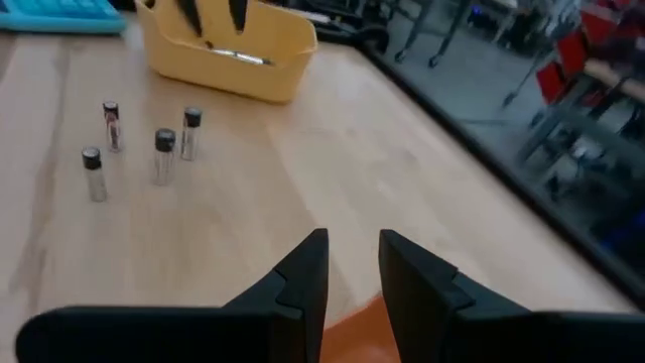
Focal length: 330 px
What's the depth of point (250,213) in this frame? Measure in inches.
10.6 inches

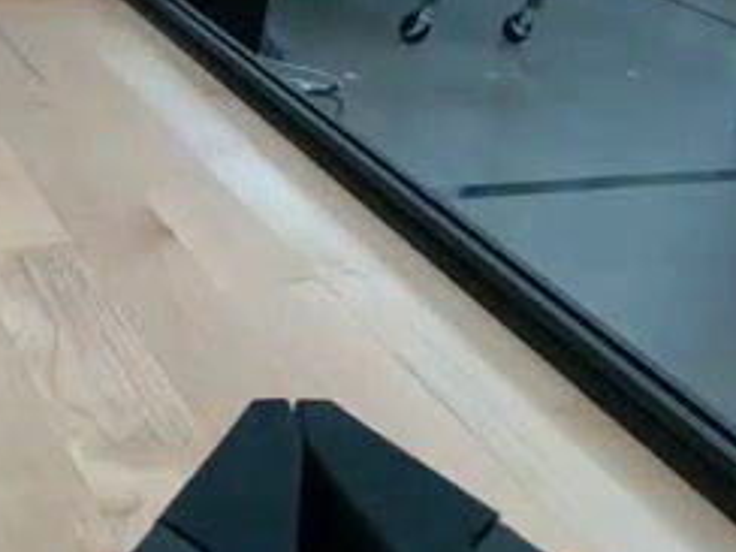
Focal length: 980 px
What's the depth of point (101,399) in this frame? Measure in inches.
12.5 inches

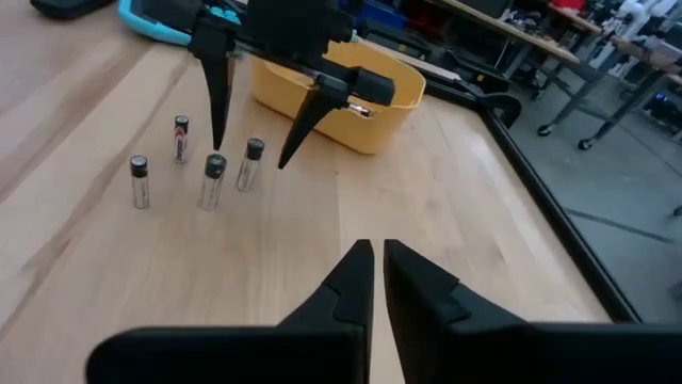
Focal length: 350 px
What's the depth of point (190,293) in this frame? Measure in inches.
8.6 inches

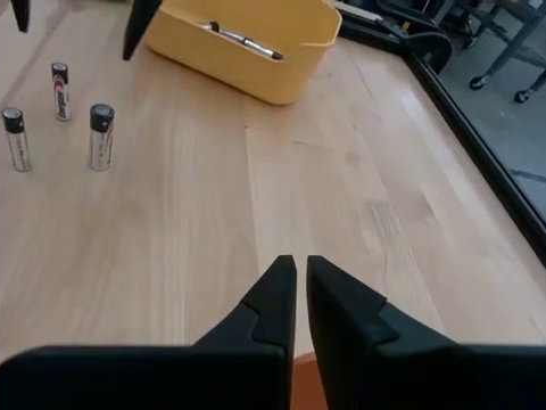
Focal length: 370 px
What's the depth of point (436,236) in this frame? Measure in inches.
13.1 inches

